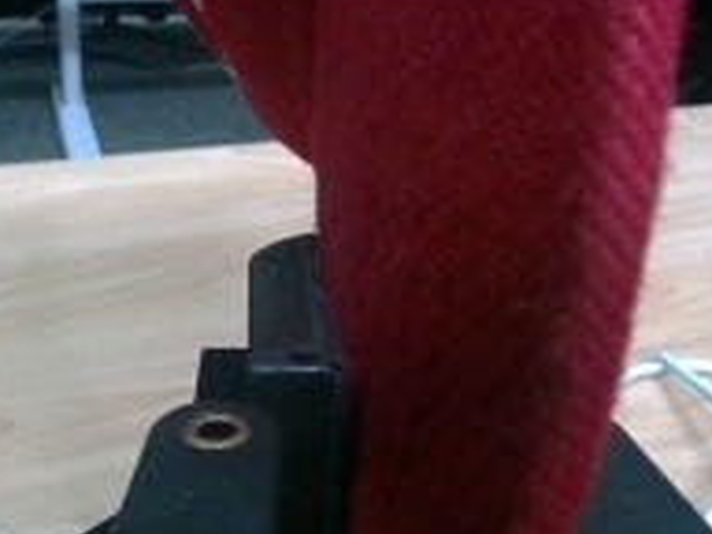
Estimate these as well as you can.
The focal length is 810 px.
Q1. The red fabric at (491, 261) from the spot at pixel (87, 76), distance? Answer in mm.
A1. 1871 mm

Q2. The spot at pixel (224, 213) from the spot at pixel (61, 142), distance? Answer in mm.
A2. 1246 mm

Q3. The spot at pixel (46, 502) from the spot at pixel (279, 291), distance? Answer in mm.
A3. 222 mm

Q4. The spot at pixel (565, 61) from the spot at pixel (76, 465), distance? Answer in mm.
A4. 277 mm

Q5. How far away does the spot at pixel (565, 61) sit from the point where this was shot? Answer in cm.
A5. 5.4 cm

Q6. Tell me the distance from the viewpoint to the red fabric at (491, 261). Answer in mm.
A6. 62 mm

